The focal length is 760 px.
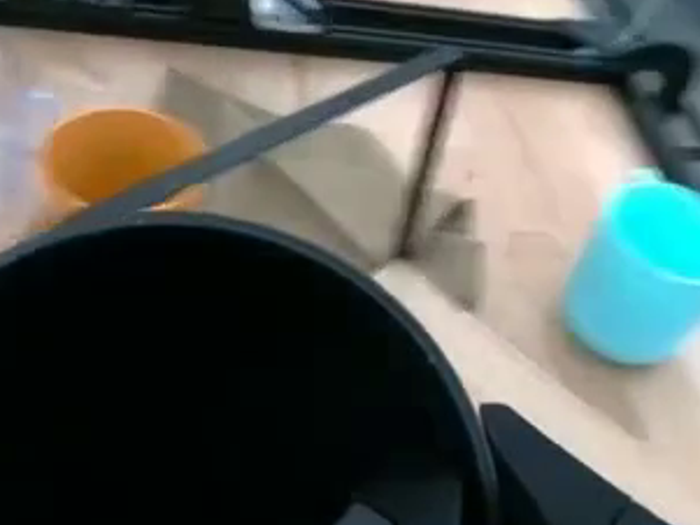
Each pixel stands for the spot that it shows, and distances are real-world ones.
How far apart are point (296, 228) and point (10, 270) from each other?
14.33 inches

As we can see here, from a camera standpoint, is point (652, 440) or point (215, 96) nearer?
point (652, 440)

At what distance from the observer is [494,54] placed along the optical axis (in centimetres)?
67.5

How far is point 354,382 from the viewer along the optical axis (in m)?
0.131

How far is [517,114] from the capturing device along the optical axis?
0.643 meters

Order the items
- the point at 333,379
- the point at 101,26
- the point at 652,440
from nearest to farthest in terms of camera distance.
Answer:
1. the point at 333,379
2. the point at 652,440
3. the point at 101,26

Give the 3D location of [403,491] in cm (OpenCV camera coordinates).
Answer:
(0.6, 2.3, 7.6)

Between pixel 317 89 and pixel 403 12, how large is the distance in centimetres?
13.7

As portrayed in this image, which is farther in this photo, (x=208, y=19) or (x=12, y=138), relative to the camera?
(x=208, y=19)

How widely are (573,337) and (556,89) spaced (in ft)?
0.942

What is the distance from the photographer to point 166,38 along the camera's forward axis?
2.038 feet

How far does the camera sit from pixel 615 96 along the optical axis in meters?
0.691

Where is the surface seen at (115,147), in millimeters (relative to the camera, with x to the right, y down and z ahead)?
(-118, -58, 391)

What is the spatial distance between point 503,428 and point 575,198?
0.514 meters

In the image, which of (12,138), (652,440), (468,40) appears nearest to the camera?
(652,440)

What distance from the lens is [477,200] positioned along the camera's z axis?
557mm

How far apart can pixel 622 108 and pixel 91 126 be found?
19.00 inches

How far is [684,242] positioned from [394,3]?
0.373 meters

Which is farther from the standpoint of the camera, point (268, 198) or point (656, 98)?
point (656, 98)

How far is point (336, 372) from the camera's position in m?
0.132

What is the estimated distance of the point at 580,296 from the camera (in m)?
0.459

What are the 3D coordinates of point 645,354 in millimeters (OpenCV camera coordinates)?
(184, 57, 455)

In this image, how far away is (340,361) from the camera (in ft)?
0.431
